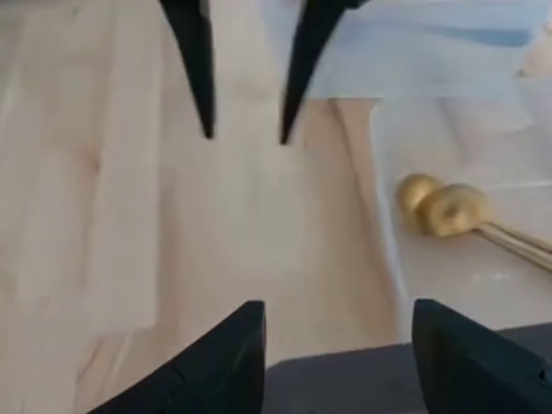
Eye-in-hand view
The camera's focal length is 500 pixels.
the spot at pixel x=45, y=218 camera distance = 14.3 inches
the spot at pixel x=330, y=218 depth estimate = 13.0 inches
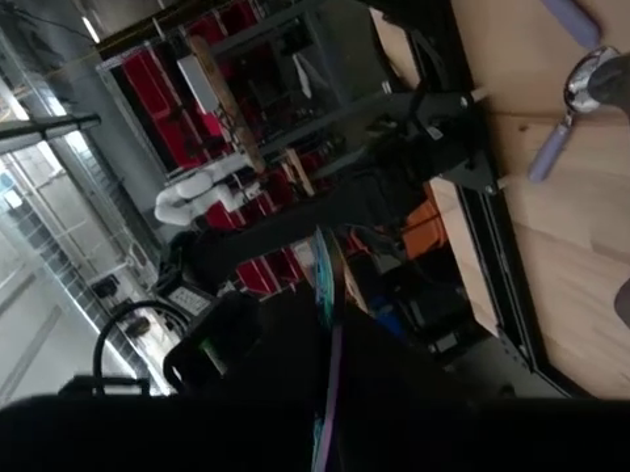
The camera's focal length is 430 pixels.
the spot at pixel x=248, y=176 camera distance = 99.7 inches
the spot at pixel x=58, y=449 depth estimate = 1.3 inches
